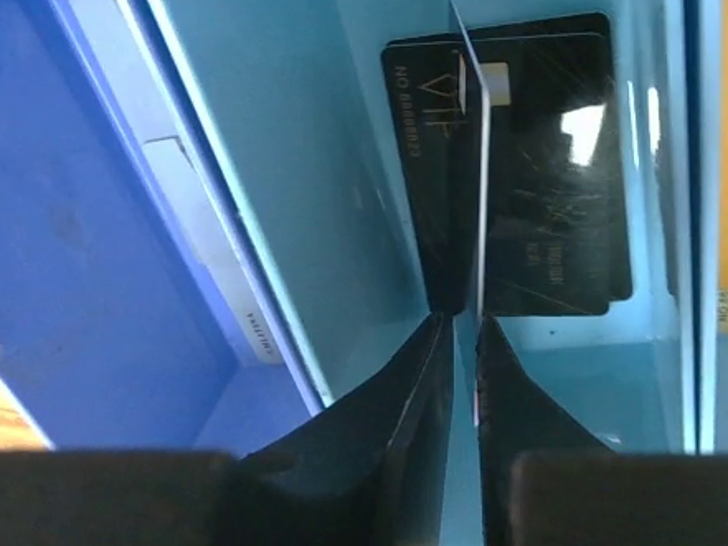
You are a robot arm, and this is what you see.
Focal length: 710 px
**Question:** How far away does the spot at pixel column 312, row 370 sit from the point where this was shot? No need to be exact.
**Answer:** 15 cm.

**Question:** how far is the spot at pixel column 266, row 408 from the spot at pixel column 395, row 337 in real life
No need to be exact.
**Answer:** 7 cm.

**Question:** How far does the spot at pixel column 157, row 27 lie from the point of view of this shot? No need to be exact.
**Answer:** 11 cm.

**Question:** Estimate the camera's range to the spot at pixel column 276, row 315. No need to be exact.
**Answer:** 14 cm.

